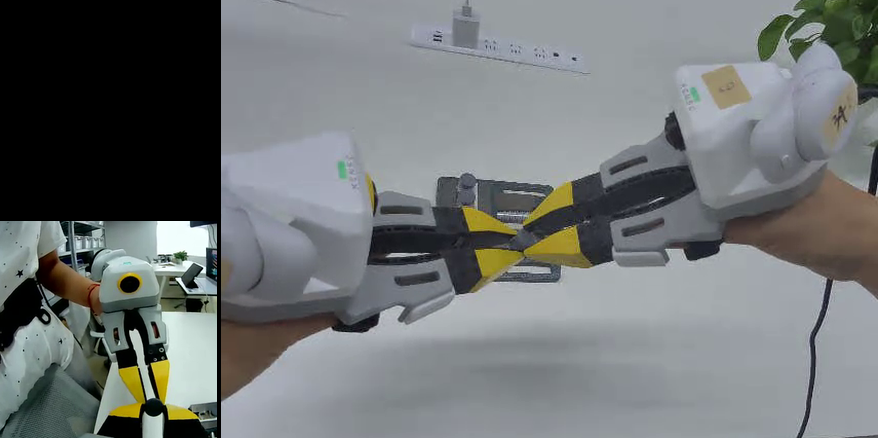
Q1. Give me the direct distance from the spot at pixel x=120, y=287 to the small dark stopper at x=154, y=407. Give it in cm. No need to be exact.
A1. 13 centimeters

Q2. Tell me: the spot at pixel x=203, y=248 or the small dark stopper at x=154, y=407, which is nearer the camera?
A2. The small dark stopper at x=154, y=407

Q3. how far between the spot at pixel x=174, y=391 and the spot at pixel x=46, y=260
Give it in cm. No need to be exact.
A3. 47 centimeters

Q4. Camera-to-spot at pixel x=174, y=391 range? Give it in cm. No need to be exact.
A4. 28 centimeters

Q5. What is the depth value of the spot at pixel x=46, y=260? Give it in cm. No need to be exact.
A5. 30 centimeters

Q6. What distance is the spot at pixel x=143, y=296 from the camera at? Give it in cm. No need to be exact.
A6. 16 centimeters

